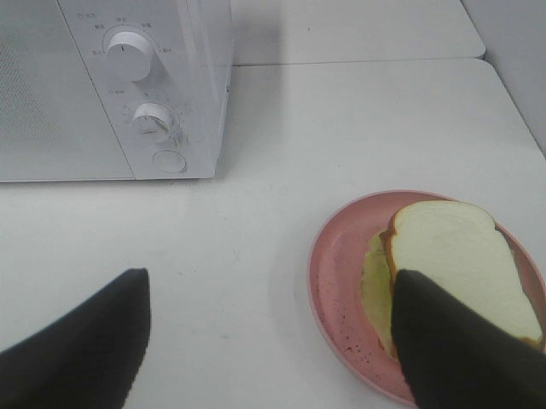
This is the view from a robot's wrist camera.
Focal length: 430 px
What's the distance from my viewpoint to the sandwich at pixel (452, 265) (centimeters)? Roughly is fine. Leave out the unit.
36
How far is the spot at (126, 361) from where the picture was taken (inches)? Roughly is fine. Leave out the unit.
4
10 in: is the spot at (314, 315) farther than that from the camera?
Yep.
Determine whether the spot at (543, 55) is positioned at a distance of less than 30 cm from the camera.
Nope.
